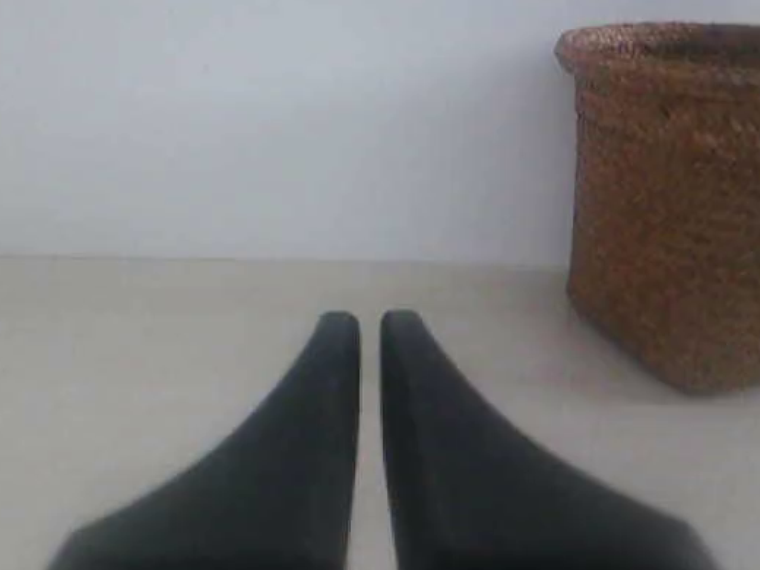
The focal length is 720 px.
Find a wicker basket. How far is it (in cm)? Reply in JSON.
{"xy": [711, 200], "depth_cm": 45.9}
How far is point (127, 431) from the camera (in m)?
0.467
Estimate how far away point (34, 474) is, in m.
0.428
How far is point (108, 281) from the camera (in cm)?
66.6
